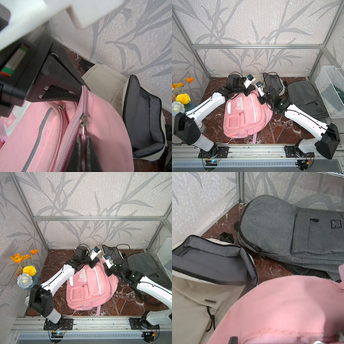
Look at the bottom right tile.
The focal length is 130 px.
### what is distance of point 199,182 to the camera
1: 49.6cm
2: 28.9cm
1: 49.6cm

### Work out how far point 224,289 is from the camera's viewpoint.
1: 16.1cm
2: 24.2cm
3: 36.2cm
4: 54.2cm
3: 36.2cm

### What distance separates point 297,238 from the camera?
1: 53.5cm
2: 26.8cm
1: 53.5cm

### Kindly provide the distance between point 199,182 and point 275,333.
1: 30.7cm
2: 57.0cm
3: 9.0cm
4: 16.6cm
2: 57.0cm

